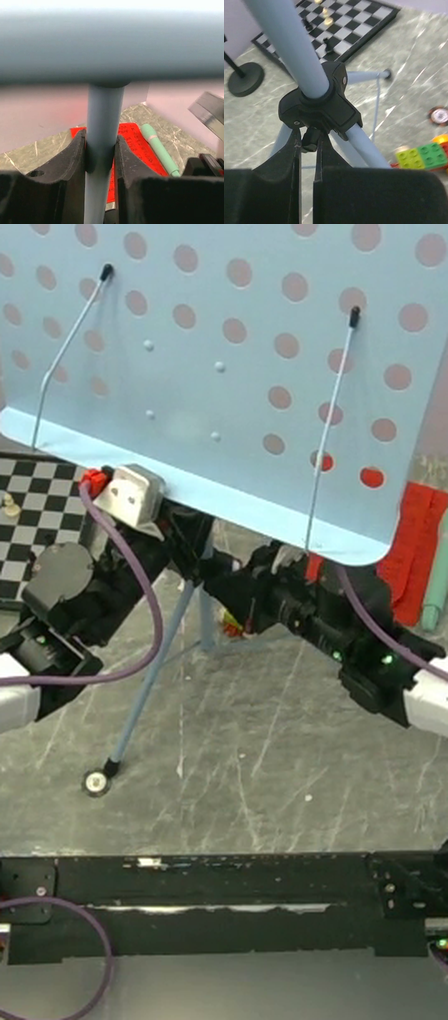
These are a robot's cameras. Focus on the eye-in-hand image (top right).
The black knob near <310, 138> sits 13 mm from the gripper's fingertips.
